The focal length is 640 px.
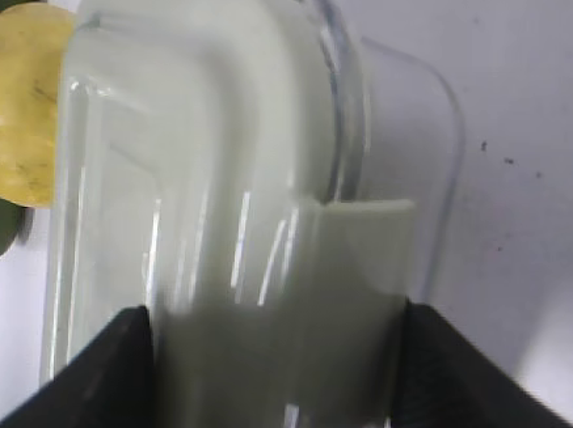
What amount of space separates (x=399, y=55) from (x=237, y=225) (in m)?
0.071

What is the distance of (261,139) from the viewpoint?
102mm

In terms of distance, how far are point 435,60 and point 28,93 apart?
12.9cm

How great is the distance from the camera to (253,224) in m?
0.103

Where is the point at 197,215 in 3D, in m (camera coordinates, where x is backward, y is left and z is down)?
(-0.110, 0.015, 0.000)

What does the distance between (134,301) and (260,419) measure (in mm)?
41

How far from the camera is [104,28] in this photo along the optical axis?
133 mm

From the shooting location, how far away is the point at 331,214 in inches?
3.76

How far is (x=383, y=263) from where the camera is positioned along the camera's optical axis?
10.2 centimetres

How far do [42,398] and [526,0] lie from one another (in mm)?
113

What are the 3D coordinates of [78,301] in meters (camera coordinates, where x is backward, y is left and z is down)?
(-0.151, 0.049, 0.021)

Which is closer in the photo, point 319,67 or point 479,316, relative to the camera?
point 319,67

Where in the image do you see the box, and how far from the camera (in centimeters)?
[198, 161], 11.0 centimeters

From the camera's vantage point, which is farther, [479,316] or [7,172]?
[7,172]

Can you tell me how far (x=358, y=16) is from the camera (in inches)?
6.36

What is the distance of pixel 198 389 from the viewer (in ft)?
0.368

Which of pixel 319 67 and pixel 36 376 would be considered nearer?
pixel 319 67

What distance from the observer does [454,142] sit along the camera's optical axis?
0.144 m
